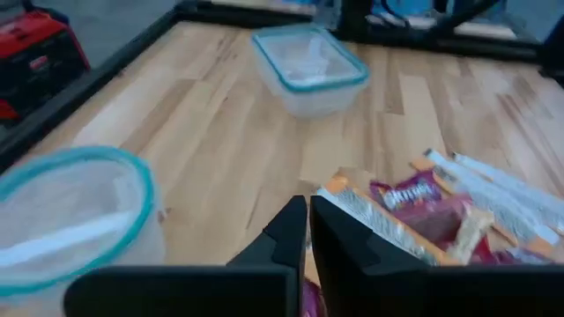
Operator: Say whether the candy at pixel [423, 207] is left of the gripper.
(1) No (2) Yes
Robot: (1)
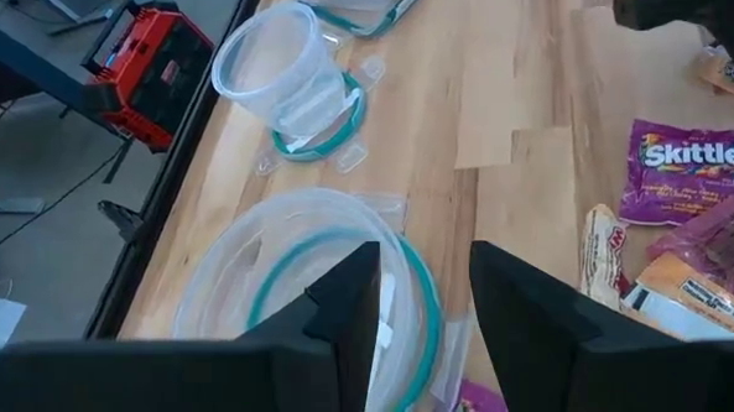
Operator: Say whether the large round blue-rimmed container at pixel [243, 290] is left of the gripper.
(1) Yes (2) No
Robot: (1)
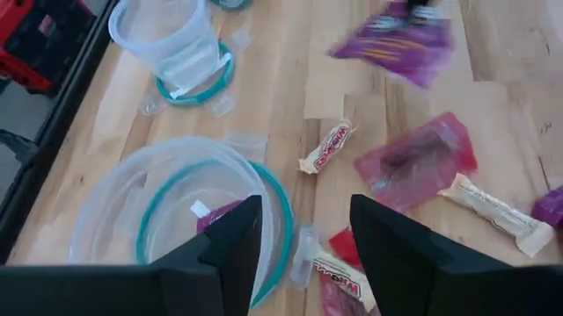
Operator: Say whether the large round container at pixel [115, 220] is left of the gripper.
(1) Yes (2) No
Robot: (1)
